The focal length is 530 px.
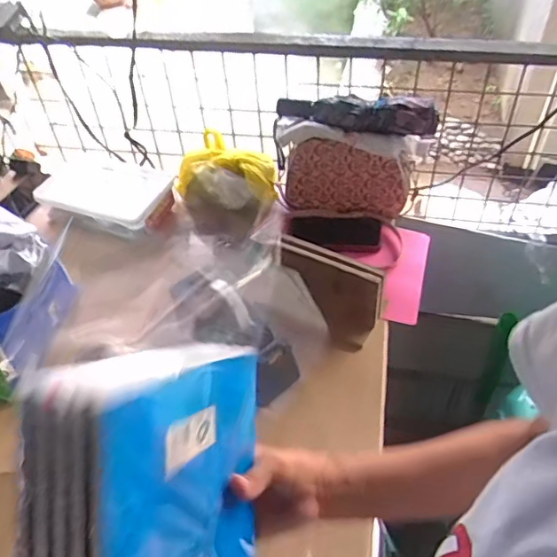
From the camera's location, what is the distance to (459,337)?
4.414 ft

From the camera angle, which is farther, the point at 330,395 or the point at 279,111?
the point at 279,111

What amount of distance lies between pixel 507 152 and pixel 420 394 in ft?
2.415

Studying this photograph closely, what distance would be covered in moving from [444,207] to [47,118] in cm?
88.5

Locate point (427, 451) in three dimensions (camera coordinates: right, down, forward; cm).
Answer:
(13.1, 15.2, 46.4)

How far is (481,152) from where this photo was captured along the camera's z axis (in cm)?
103.4

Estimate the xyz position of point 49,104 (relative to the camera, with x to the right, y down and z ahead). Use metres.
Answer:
(-0.485, -0.369, 1.120)

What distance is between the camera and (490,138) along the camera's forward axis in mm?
1009

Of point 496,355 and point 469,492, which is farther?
point 496,355

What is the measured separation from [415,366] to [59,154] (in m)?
1.047

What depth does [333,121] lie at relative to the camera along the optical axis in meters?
0.949

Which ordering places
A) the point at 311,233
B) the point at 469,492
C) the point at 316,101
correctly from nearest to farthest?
the point at 469,492
the point at 316,101
the point at 311,233

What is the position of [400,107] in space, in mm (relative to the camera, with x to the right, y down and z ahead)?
(215, -302, 935)

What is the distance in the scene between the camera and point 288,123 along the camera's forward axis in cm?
99.9

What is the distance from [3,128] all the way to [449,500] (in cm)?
119.4

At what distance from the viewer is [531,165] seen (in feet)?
3.464

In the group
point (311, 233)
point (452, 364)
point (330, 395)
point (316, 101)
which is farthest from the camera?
point (452, 364)

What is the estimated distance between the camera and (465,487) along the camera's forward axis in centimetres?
44.3

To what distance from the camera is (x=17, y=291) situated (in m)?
0.757

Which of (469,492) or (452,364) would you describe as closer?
(469,492)

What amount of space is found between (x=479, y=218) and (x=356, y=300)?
52.8 cm

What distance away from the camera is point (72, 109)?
1.118m

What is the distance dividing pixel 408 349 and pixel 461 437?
3.100ft
